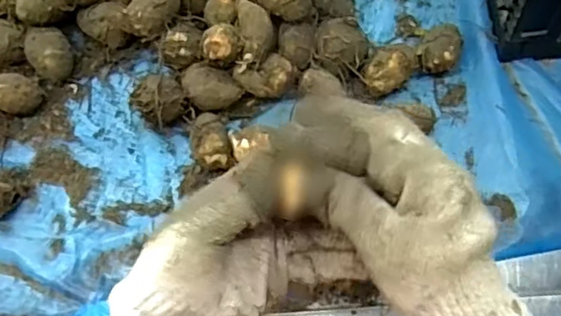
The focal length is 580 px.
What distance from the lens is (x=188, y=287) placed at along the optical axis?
30.9 cm

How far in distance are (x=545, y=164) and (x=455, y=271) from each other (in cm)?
25.1

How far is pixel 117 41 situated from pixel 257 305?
11.46 inches

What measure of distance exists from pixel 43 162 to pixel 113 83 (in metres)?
0.092

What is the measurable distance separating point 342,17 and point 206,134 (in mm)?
153

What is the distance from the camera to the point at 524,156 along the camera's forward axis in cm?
48.5

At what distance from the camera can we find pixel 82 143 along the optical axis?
51.6 centimetres

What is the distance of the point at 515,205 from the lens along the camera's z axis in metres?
0.475

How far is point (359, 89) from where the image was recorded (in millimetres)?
508

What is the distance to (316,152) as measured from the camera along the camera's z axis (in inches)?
11.96

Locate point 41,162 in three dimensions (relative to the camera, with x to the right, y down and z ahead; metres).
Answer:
(-0.206, 0.003, 0.510)

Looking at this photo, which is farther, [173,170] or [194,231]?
[173,170]

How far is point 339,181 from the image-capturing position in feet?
0.986

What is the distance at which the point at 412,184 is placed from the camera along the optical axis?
29.1 centimetres

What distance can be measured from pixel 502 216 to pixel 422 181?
8.55 inches

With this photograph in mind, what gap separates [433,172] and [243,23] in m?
0.247

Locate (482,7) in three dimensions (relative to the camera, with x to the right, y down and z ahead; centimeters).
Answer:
(18.2, -13.5, 51.4)

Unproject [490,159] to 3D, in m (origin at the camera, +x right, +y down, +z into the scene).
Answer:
(0.178, 0.001, 0.486)

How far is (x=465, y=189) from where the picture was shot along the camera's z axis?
0.289 metres

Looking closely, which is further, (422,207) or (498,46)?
(498,46)

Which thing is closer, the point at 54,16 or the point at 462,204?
the point at 462,204
